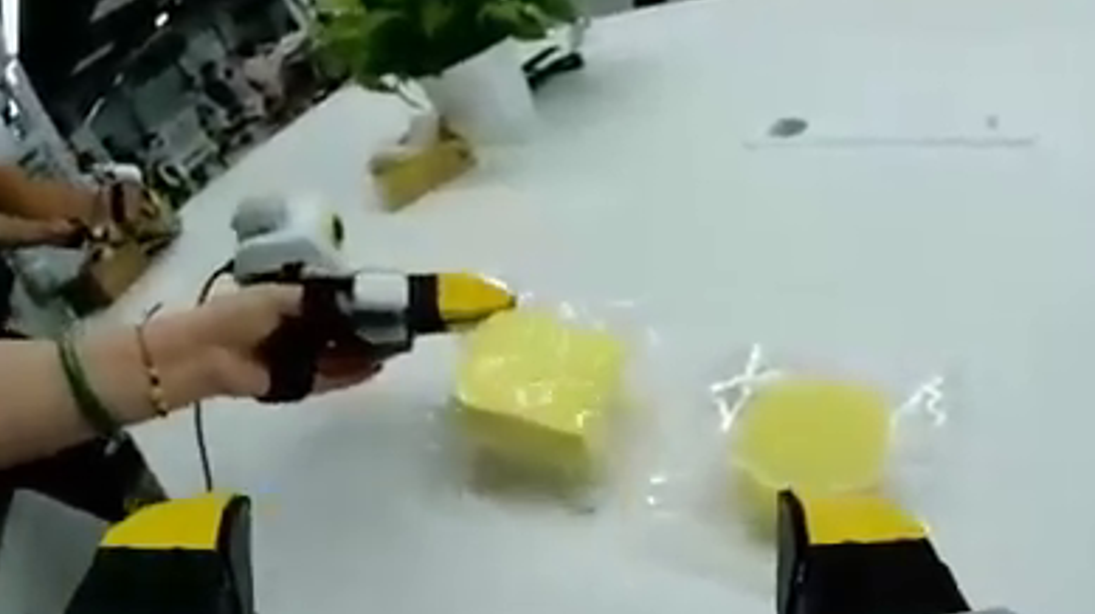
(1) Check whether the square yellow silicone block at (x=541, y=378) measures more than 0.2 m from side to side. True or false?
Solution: false
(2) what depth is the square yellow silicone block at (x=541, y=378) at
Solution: 33.7 cm
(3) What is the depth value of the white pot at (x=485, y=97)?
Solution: 79.5 cm
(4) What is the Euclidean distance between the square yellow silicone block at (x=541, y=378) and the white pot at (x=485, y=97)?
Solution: 53.8 cm
